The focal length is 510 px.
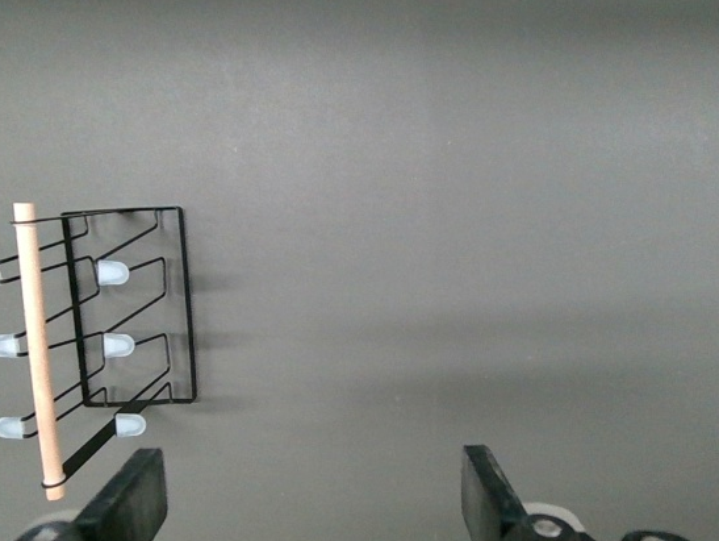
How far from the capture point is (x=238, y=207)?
1.827 feet

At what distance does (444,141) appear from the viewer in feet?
1.809

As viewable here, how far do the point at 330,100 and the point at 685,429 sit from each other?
55.4 centimetres

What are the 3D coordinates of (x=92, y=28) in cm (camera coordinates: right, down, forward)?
(-28.1, -25.4, 53.3)

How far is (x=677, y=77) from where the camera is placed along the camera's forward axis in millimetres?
546

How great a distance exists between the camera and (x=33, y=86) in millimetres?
539

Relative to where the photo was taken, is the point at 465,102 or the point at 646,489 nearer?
the point at 465,102

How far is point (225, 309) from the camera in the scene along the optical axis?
1.873ft

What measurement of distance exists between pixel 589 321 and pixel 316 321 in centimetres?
30.9

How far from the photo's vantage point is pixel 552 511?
0.601 meters

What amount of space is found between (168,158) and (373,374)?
32.9 cm

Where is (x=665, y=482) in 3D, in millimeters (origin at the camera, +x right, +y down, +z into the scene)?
(365, 252, 603)

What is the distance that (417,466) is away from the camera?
59.7 centimetres

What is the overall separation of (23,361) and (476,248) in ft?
1.761

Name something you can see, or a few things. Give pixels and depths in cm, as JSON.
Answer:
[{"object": "holder", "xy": [139, 308], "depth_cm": 56.9}]

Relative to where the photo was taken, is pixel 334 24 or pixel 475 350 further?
pixel 475 350

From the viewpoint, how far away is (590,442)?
1.955 ft
